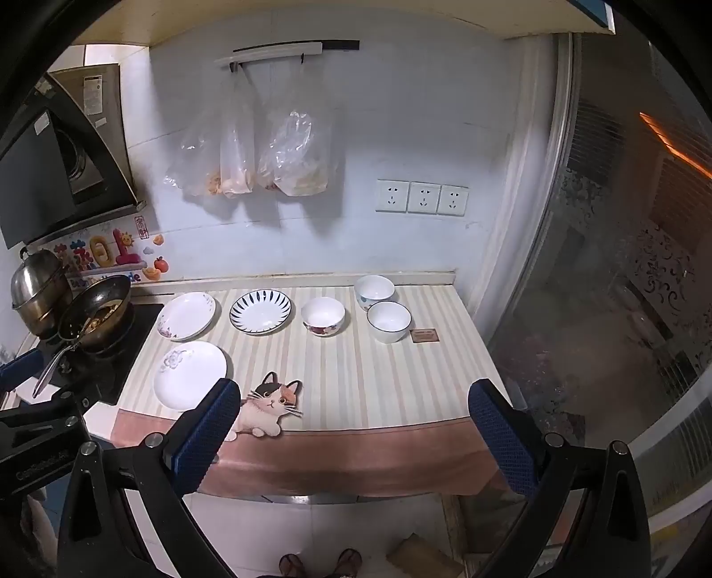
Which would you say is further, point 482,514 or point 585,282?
point 482,514

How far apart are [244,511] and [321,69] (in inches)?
62.76

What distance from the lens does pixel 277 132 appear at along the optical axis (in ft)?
1.54

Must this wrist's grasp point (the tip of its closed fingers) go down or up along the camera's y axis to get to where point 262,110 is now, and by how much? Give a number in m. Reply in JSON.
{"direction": "up", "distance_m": 0.478}

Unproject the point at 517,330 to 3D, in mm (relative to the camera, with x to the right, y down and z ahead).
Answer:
(481, 81, 707)

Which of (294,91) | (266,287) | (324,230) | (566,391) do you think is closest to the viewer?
(294,91)

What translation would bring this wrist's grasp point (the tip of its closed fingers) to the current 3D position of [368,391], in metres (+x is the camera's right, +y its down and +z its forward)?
(0.030, 0.161, 0.460)

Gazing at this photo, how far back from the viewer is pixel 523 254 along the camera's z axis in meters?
0.62

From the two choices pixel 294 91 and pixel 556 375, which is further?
pixel 556 375

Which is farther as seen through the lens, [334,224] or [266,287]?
[266,287]

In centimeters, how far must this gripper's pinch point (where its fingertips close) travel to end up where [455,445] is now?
48.4

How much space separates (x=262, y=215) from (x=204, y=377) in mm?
455

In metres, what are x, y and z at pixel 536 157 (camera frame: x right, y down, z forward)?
(0.428, -0.343, 0.476)

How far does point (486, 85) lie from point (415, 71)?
0.19 m

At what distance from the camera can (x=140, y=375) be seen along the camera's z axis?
0.56 meters

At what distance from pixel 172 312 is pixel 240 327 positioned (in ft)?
0.89

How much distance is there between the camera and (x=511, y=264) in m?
0.67

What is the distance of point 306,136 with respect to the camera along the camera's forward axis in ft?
1.49

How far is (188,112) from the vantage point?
0.47m

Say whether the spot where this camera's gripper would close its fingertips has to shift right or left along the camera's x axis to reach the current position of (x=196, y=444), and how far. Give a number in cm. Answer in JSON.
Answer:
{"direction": "left", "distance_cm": 5.5}

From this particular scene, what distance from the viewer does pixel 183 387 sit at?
0.55 meters

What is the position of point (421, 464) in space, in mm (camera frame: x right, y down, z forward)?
(131, 316, 461)

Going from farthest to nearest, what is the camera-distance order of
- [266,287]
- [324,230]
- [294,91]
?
[266,287] → [324,230] → [294,91]

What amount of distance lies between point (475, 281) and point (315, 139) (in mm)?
618

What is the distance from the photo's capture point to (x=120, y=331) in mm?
582

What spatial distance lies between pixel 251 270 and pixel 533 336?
2.825ft

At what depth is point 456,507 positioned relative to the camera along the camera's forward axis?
36.53 inches
